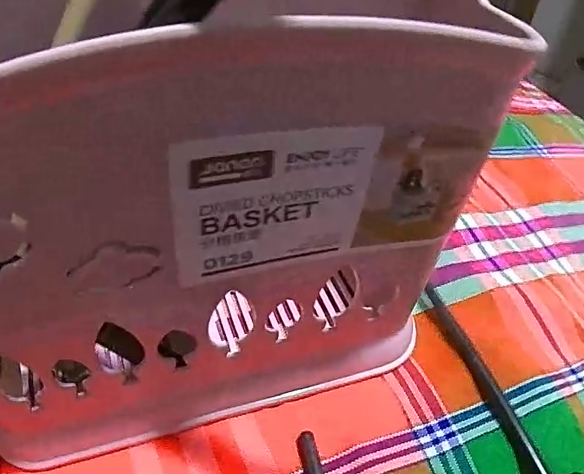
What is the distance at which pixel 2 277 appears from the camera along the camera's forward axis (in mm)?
74

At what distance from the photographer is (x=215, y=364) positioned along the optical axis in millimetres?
116

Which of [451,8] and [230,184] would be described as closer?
[230,184]

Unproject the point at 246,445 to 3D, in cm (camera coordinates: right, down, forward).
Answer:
(-1.3, 5.7, 12.1)

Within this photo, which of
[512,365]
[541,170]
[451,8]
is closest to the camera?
[451,8]

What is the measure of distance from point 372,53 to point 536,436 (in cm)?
12.5

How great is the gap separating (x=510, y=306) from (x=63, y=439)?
0.527ft

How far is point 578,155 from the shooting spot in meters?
0.267

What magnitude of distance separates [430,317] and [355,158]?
94 millimetres

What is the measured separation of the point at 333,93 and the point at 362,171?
1.9 centimetres

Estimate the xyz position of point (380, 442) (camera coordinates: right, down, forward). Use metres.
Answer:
(0.025, 0.058, 0.123)

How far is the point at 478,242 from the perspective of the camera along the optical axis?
191 mm

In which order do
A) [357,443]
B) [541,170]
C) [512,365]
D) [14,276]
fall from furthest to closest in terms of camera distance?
[541,170], [512,365], [357,443], [14,276]

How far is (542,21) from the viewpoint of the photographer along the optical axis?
7.931 feet

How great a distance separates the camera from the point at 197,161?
0.074 meters

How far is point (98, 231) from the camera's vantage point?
7.6cm

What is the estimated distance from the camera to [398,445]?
0.123 meters

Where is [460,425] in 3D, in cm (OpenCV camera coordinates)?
(5.2, 5.6, 12.8)

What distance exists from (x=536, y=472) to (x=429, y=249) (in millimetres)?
78

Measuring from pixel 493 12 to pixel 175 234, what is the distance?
0.083m

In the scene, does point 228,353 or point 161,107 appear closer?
point 161,107

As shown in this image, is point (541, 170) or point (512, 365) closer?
point (512, 365)

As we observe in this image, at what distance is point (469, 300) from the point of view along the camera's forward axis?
0.545ft
